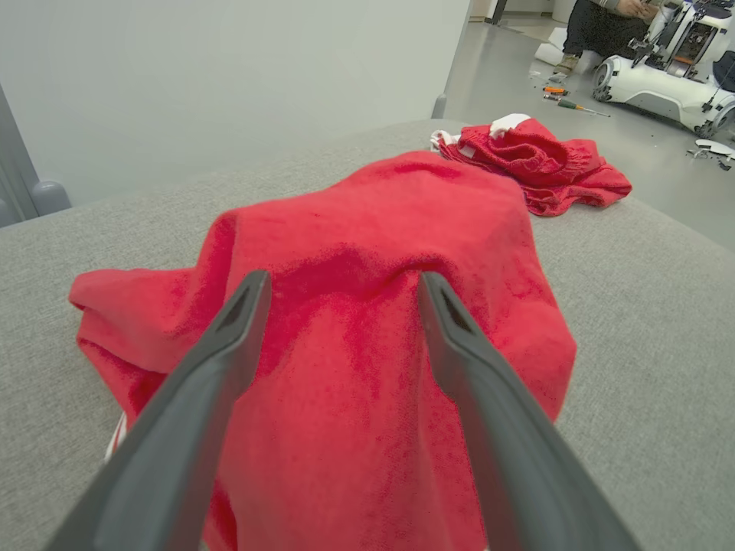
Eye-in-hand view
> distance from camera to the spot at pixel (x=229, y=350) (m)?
Roughly 0.077 metres.
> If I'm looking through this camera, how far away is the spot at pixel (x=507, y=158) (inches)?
Its depth is about 15.5 inches.
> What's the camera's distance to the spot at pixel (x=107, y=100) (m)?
Approximately 0.468 metres.
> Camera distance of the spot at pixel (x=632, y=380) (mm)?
It's roughly 249 millimetres from the lens.
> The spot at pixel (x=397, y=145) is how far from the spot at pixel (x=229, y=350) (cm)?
Looks like 42.4 centimetres.
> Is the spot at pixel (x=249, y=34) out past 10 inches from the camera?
yes
